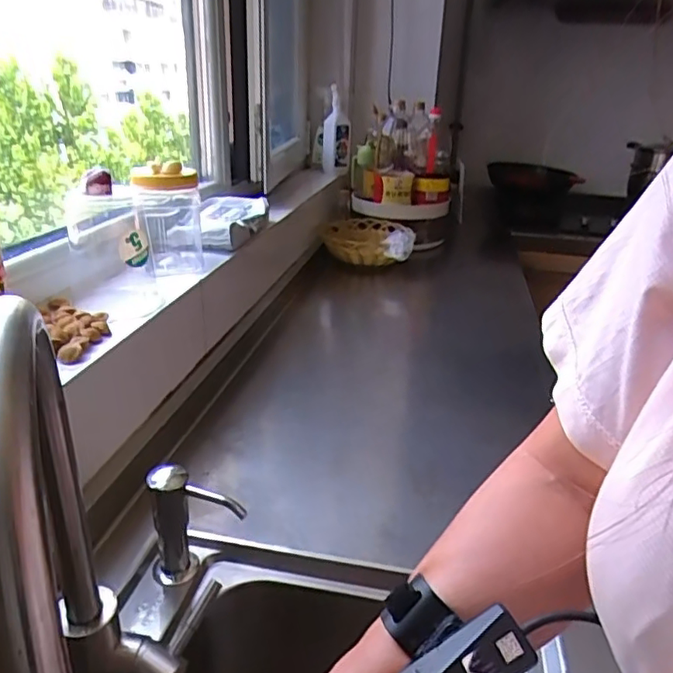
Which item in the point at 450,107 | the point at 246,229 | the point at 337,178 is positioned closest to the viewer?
the point at 246,229

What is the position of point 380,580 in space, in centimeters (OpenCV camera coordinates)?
(4.4, 24.3, 57.1)

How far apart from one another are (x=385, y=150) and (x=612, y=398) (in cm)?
134.0

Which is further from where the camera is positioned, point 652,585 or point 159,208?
point 159,208

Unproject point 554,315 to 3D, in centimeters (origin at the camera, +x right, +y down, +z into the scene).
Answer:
(14.2, -1.3, 37.4)

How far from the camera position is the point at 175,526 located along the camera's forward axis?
0.601m

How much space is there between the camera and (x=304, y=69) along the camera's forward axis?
1574mm

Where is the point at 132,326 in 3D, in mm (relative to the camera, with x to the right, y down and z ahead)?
(-238, -11, 671)

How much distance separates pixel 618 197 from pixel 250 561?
6.339ft

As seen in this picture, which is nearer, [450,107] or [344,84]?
[344,84]

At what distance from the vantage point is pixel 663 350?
27.7 cm

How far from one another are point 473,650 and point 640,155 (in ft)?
6.922

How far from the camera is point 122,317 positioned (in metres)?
0.677

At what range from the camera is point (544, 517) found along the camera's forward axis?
0.346 m

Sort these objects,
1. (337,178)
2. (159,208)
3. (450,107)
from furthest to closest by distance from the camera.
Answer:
(450,107) > (337,178) > (159,208)

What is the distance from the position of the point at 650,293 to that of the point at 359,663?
0.853ft

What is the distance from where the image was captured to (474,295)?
1.515 meters

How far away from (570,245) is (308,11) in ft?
3.545

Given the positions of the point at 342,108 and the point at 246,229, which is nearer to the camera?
the point at 246,229

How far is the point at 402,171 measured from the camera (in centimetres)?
155.0

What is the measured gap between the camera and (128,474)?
645 millimetres

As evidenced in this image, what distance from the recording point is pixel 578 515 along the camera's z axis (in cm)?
34.2

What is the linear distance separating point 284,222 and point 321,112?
26.99 inches
